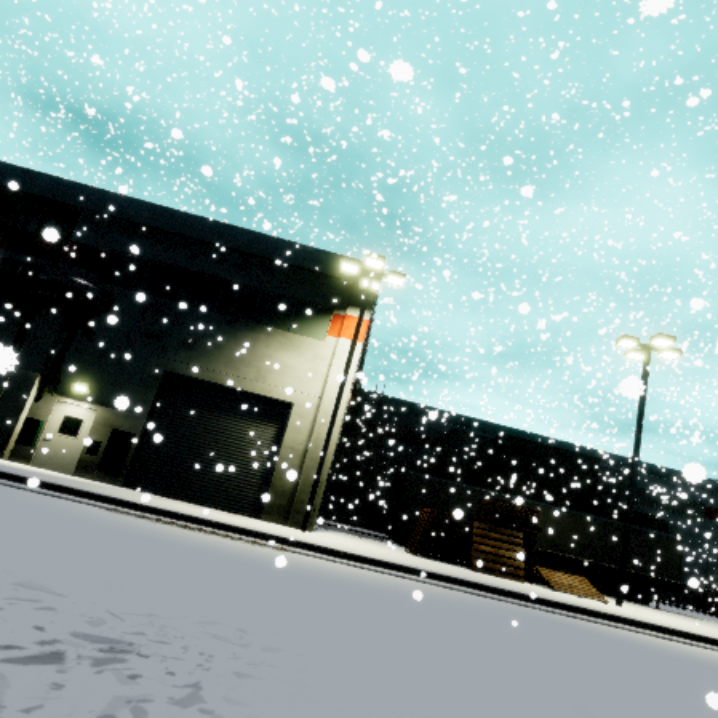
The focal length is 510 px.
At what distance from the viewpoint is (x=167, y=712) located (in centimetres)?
260

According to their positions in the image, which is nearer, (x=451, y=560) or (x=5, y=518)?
(x=5, y=518)

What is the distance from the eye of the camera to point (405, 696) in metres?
3.54

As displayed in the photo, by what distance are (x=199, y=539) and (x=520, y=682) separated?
744cm

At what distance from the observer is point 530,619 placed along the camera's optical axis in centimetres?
963

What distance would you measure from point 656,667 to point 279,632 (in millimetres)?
6396

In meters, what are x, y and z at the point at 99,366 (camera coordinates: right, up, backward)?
(-9.60, -0.41, -20.07)

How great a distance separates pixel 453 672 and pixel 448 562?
47.2 ft

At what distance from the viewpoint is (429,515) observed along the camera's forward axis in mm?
19090

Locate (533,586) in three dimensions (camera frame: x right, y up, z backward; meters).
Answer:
(5.99, -7.83, -16.62)

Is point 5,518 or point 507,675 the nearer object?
point 507,675

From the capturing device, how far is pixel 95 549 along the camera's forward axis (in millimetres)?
6752

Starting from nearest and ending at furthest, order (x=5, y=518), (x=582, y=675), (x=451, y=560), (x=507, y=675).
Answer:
(x=507, y=675) → (x=582, y=675) → (x=5, y=518) → (x=451, y=560)

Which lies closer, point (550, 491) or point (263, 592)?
point (263, 592)

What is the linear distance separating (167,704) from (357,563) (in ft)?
33.2

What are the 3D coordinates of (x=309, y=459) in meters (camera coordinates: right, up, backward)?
(-1.80, -3.86, -19.19)

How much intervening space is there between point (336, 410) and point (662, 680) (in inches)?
508

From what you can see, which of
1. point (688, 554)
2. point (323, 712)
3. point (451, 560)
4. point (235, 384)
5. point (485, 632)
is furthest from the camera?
point (688, 554)

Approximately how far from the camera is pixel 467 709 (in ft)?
11.7

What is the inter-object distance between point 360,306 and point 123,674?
1855 cm

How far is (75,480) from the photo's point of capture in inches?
624

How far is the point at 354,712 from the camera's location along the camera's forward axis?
10.0 feet

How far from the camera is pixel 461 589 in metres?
11.9
